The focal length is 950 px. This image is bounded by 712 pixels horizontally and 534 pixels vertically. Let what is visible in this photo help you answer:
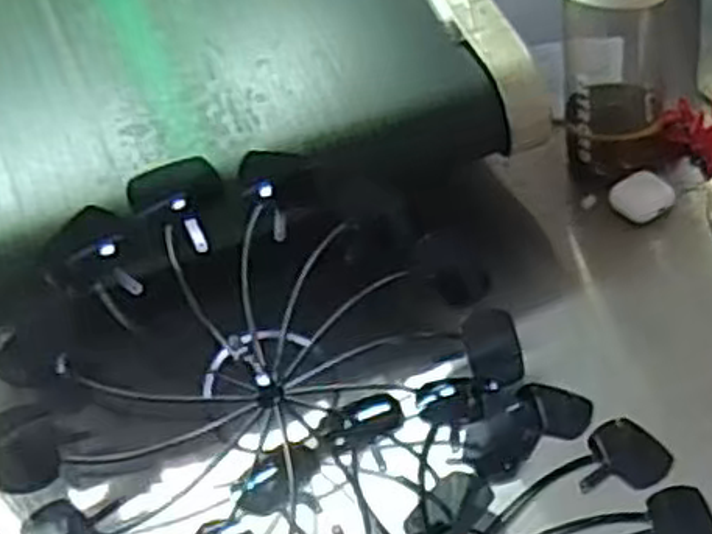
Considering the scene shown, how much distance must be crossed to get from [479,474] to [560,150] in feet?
1.13

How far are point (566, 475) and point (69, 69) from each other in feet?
1.52

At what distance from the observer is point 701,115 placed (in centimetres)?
84.1

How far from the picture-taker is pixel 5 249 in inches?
27.22

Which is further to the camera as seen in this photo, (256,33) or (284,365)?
(256,33)

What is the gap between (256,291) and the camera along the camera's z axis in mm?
686

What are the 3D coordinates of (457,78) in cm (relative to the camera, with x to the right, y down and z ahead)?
(7.9, -14.0, 72.9)

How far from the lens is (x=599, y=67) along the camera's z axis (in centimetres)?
90.3

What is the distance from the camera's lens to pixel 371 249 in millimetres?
730

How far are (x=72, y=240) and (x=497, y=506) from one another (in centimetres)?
37.7

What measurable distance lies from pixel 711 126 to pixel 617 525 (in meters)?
0.43

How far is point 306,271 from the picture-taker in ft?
2.29

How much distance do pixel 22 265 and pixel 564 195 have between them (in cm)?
43.1

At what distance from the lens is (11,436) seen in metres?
0.67

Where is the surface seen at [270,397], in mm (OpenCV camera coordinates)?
(-53, 88, 658)

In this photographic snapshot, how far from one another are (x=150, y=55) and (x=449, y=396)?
13.20 inches

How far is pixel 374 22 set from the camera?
773 millimetres

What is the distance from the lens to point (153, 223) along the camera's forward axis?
686mm

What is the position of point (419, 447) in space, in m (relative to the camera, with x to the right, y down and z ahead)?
(0.043, 0.121, 0.638)
